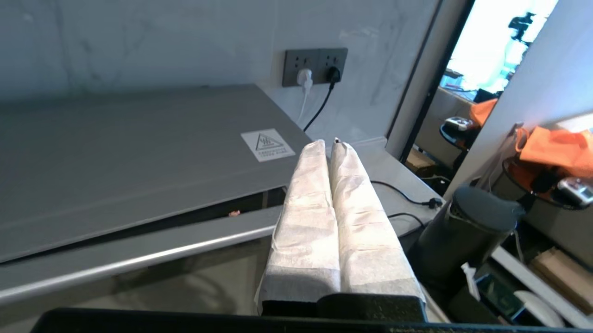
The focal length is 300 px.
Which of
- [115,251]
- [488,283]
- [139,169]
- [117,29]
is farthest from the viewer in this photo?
[488,283]

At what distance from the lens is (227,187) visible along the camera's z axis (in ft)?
1.22

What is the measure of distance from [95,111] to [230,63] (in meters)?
0.27

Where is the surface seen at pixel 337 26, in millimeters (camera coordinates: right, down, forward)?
(97, -339, 713)

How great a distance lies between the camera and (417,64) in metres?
0.95

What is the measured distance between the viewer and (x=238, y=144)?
44.9 cm

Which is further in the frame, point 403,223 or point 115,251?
point 403,223

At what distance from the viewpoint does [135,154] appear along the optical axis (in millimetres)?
399

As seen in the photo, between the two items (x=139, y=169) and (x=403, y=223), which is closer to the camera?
(x=139, y=169)

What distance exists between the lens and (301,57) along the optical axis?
0.70 m

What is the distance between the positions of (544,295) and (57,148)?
0.97 metres

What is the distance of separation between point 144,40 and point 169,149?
242mm

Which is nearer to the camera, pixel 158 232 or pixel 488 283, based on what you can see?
pixel 158 232

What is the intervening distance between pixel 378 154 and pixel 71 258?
933mm

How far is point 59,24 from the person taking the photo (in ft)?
1.49

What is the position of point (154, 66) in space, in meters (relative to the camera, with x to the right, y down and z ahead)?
(-0.265, -0.188, 0.556)

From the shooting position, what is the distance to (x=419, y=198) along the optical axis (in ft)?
2.97

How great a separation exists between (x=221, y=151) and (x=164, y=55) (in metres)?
0.26

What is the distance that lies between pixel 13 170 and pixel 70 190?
83 millimetres

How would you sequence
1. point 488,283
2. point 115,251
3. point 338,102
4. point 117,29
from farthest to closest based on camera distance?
1. point 338,102
2. point 488,283
3. point 117,29
4. point 115,251

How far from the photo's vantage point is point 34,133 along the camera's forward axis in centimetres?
40.8

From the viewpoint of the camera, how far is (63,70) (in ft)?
1.60

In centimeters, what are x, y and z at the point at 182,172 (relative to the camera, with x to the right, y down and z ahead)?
(-14.6, 0.7, 38.1)
